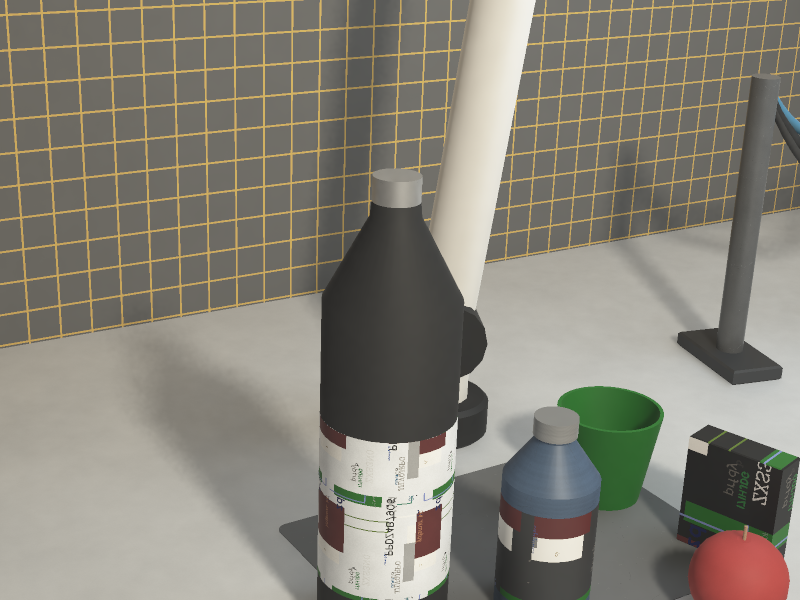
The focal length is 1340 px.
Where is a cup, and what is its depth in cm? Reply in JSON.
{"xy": [616, 448], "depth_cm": 102.1}
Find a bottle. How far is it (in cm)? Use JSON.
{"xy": [388, 406], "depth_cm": 80.2}
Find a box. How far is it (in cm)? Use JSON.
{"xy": [736, 488], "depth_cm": 96.7}
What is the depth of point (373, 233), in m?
0.79
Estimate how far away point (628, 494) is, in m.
1.05
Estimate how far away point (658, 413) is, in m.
1.05
